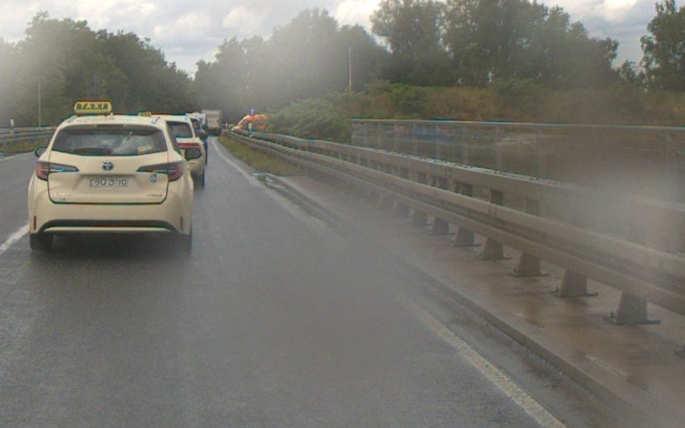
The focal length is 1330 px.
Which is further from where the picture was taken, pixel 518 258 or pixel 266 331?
pixel 518 258

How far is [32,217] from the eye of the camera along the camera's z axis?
13.3 metres

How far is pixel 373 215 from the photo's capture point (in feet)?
61.7

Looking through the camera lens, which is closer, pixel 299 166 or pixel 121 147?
pixel 121 147

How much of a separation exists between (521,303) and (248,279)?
2.84m

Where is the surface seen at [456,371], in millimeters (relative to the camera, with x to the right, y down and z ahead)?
(659, 878, 8045)

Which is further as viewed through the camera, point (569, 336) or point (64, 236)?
point (64, 236)

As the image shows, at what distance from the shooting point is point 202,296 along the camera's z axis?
432 inches

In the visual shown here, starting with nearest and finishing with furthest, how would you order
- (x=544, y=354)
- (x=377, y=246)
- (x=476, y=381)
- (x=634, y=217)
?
1. (x=476, y=381)
2. (x=544, y=354)
3. (x=634, y=217)
4. (x=377, y=246)

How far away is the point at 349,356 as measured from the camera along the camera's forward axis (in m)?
8.62

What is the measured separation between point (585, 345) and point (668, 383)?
3.88 feet

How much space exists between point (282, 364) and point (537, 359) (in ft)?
5.11

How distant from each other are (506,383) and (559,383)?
0.31m

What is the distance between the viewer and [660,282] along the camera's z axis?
26.9ft

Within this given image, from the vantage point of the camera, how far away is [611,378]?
299 inches

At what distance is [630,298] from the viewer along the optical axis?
9.45m

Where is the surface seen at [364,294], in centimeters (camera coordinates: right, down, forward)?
(17, 64, 1127)

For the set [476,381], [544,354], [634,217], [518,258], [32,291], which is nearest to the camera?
[476,381]

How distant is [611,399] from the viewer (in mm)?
7468

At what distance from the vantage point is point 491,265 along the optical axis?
12.8 meters

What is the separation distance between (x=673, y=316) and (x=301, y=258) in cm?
531

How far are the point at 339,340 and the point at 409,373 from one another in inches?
42.8

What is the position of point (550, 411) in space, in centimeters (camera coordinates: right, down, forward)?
(106, 97, 714)
